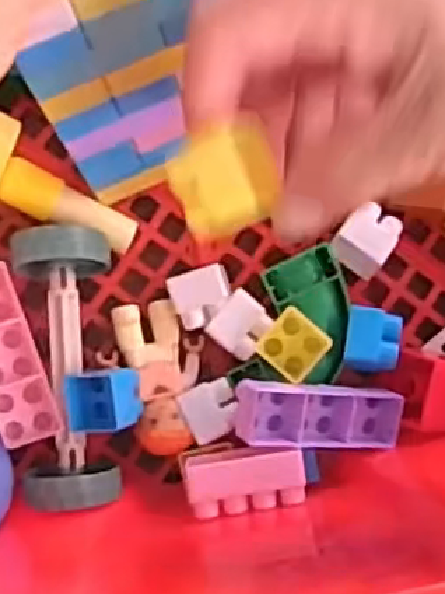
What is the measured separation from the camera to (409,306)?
15.97 inches

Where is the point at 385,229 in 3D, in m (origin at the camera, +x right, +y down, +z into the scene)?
(0.071, -0.029, 0.390)

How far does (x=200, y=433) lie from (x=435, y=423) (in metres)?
0.101

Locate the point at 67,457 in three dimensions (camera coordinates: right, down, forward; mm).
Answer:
(-64, 67, 375)

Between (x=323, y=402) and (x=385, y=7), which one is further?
(x=323, y=402)

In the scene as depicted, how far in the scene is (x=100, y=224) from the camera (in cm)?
39.5

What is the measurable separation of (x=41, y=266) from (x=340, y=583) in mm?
183

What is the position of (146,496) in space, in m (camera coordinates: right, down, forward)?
(-0.034, 0.088, 0.394)

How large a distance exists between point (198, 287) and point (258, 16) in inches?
6.51

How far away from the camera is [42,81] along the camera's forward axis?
31.4 cm

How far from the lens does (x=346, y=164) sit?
0.237 metres

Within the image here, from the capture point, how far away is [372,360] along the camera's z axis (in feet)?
1.234

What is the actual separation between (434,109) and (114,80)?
0.143 metres

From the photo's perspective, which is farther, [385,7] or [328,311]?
[328,311]

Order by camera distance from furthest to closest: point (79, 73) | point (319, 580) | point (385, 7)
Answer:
1. point (319, 580)
2. point (79, 73)
3. point (385, 7)

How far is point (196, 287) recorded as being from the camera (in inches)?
15.16

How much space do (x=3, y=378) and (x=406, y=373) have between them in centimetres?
16.9

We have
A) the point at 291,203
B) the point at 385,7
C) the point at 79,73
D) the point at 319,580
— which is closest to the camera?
the point at 385,7

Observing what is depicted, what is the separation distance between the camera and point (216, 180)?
252mm

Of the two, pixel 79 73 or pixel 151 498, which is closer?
pixel 79 73

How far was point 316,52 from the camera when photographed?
0.763 feet

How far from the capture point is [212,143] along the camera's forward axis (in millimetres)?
250

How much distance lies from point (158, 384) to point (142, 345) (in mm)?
18
